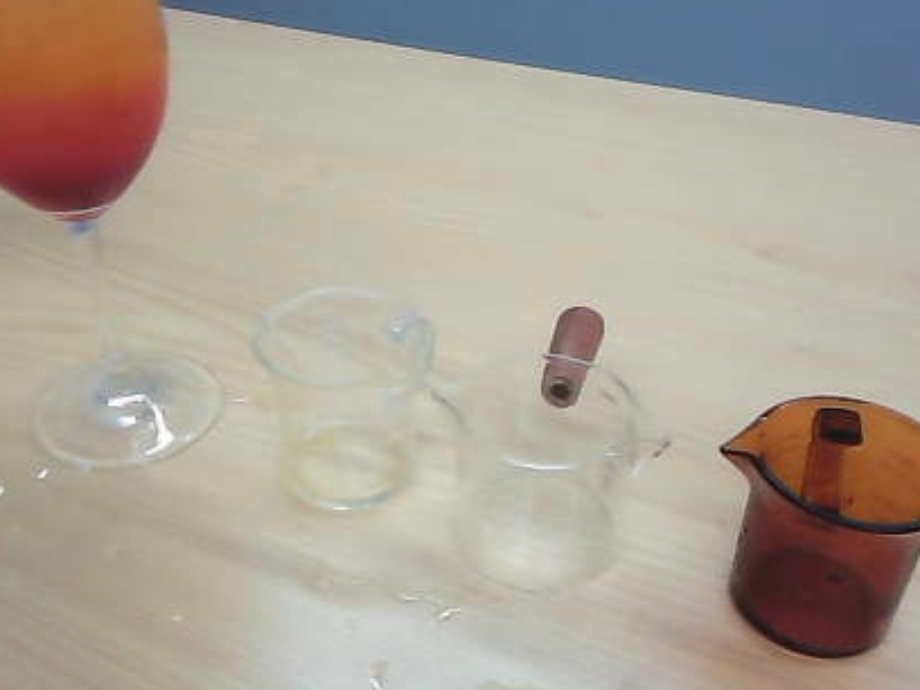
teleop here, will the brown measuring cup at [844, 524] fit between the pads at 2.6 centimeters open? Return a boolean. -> false
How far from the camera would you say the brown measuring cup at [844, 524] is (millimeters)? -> Depth: 280 millimeters.
